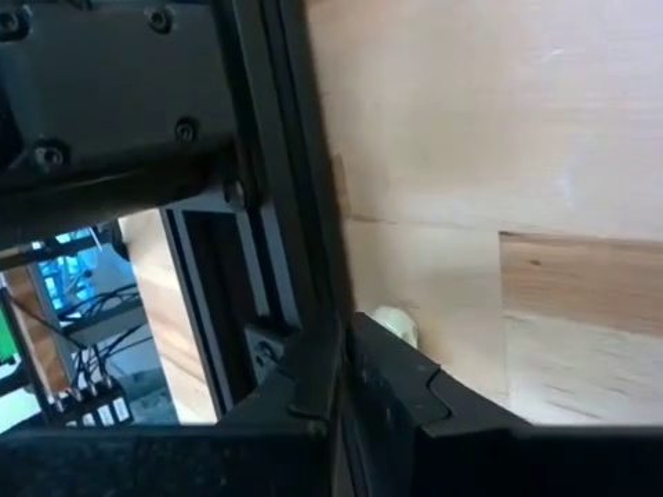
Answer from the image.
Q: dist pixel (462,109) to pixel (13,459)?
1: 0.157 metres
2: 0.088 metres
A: 2
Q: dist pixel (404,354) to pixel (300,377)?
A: 0.021 metres
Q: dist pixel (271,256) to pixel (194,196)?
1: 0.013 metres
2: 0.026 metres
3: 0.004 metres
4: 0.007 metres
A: 2
